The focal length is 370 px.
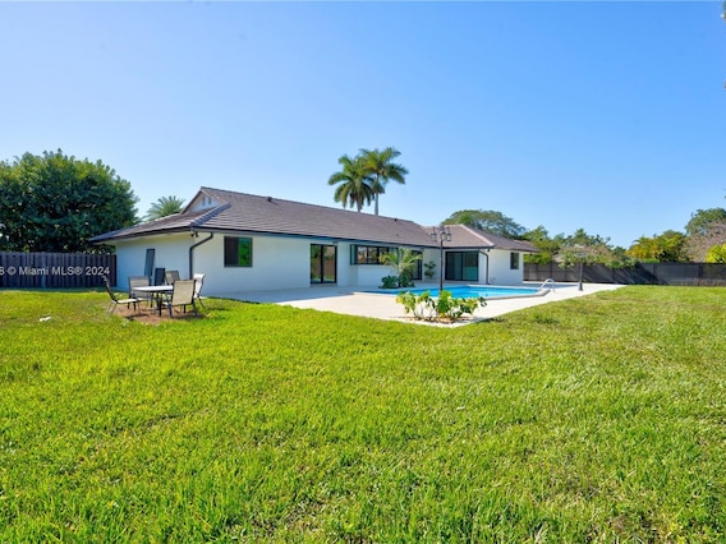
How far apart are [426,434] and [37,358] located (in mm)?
5491

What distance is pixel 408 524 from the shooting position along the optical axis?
2.12m

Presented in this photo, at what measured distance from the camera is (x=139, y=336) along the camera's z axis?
6.71 m

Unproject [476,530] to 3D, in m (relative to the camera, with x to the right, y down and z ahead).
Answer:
(0.63, 1.45, 2.09)

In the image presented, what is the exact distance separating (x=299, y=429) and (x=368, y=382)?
141 centimetres

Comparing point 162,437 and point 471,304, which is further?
point 471,304

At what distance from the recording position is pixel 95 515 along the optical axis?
6.97 feet

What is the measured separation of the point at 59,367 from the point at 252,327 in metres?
3.32

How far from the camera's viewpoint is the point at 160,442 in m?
2.93

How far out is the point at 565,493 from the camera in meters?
2.46

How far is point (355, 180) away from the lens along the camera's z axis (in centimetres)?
3781

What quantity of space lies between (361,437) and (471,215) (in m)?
62.0

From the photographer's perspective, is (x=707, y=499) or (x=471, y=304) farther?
(x=471, y=304)

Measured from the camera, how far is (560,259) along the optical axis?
116ft

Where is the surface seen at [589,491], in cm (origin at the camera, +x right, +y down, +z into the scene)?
(150, 145, 249)

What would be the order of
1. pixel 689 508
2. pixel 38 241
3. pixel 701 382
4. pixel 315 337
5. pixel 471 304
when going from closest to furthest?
1. pixel 689 508
2. pixel 701 382
3. pixel 315 337
4. pixel 471 304
5. pixel 38 241

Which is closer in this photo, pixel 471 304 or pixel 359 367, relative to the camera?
pixel 359 367

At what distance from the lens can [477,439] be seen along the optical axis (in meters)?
3.09

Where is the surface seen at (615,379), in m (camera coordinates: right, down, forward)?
(3.16, 1.36, 4.73)

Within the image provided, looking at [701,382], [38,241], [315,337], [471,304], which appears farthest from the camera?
[38,241]

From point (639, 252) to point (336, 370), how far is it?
131 feet

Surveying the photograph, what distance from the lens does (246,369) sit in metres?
4.84

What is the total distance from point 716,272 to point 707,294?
420 inches
